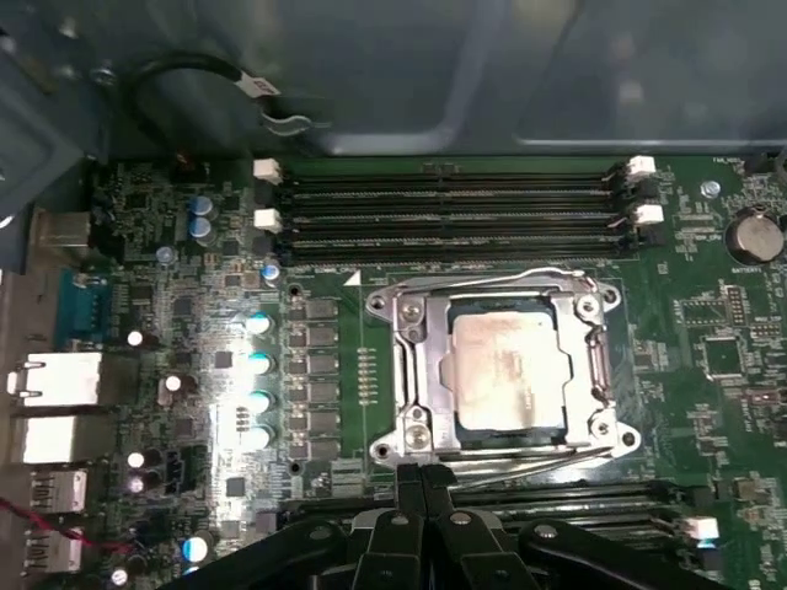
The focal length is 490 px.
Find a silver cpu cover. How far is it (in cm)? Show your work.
Pixel: (487, 365)
Edge pixels: (393, 380), (608, 364)
Size in the image = √((608 − 393)² + (380 − 364)²) = 216 px
Real size ≈ 8.3 cm
Distance = focal length × real size / size in the image = 490 × 8.3 / 216 = 18.8 cm
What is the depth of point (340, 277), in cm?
19.3
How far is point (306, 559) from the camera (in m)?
0.099
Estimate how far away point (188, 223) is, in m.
0.189
